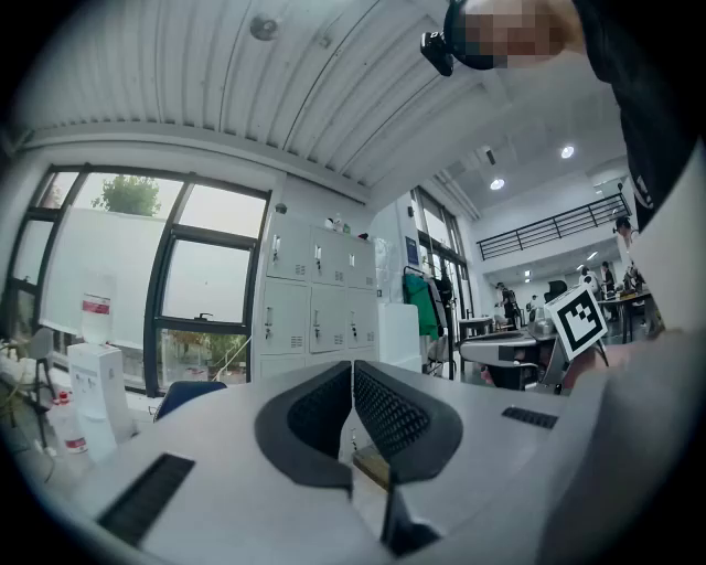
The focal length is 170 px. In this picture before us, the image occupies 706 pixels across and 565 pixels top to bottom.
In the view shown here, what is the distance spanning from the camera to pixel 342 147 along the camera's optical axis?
166.1 centimetres

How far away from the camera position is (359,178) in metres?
2.138

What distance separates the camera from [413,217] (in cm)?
310.7

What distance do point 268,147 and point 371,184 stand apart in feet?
4.752

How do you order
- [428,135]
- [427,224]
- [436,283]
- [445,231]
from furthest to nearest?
[445,231], [427,224], [436,283], [428,135]

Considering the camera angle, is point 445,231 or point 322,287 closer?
point 322,287

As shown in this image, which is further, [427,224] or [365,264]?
[427,224]

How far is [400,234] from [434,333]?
5.457 feet

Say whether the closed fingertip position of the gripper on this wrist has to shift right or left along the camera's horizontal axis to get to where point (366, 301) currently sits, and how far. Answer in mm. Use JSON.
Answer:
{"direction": "right", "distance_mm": 110}

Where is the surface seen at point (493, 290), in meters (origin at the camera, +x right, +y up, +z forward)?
(6.234, -0.511, 6.074)

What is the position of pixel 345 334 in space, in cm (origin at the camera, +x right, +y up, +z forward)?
(-4.9, -40.9, 118.4)

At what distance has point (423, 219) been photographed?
4.227 metres

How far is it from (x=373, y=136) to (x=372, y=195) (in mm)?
849

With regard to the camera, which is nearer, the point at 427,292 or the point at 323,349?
the point at 323,349

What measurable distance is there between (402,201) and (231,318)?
3.290 metres

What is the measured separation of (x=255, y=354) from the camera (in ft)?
2.714

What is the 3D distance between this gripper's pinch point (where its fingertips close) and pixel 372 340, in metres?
1.298

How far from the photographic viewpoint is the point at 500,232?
214.88 inches

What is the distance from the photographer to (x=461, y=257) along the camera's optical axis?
535.4cm

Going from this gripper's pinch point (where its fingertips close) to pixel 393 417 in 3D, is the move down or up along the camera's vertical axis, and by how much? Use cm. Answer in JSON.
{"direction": "down", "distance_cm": 2.0}

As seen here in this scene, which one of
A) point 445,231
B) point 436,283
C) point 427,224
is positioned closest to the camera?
point 436,283

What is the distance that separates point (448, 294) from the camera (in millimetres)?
1862

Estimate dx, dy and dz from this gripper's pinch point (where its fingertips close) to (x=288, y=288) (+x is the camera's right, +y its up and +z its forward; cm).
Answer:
(-41.5, -0.6, 91.0)

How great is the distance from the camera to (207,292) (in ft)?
4.241

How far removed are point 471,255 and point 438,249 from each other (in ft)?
8.419

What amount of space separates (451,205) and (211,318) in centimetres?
754.1

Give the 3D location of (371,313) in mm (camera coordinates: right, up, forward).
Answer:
(156, -290, 1364)
